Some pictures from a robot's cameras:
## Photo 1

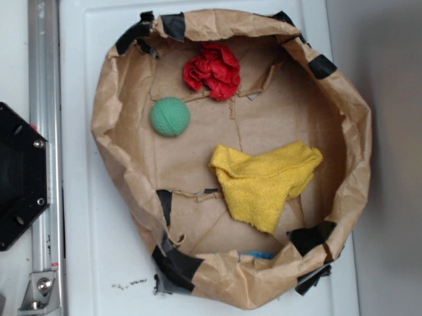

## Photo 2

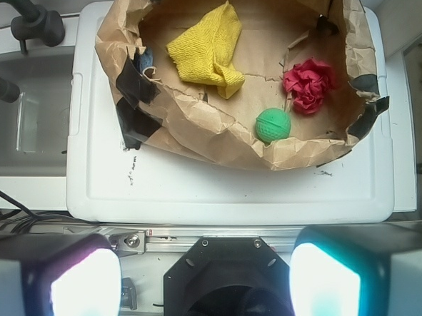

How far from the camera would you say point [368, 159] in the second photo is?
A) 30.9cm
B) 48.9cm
A)
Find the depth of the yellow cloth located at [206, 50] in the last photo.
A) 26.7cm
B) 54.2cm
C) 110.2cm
A)
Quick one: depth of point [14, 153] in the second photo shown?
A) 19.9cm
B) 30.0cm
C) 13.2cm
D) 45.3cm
B)
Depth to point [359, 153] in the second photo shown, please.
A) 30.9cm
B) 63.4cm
A)
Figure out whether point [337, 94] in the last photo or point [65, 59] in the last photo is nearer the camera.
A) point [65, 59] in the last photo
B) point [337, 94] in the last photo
B)
